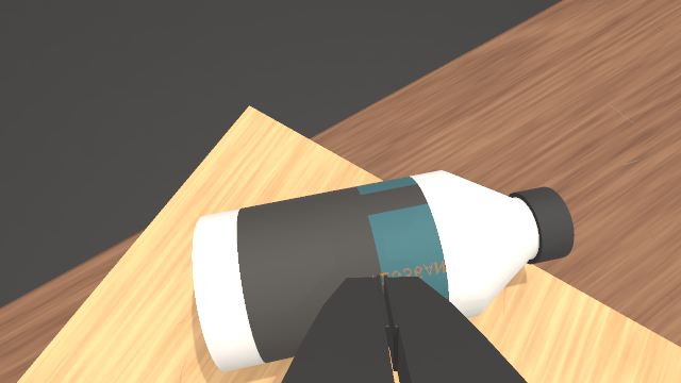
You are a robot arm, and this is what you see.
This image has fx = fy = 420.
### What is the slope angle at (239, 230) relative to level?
Approximately 27 deg.

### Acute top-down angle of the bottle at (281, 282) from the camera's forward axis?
Approximately 78 deg.

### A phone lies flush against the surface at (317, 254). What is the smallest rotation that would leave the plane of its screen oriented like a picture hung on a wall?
Approximately 88 deg.

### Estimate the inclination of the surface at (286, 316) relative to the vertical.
Approximately 52 deg.

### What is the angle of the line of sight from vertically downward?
Approximately 23 deg.

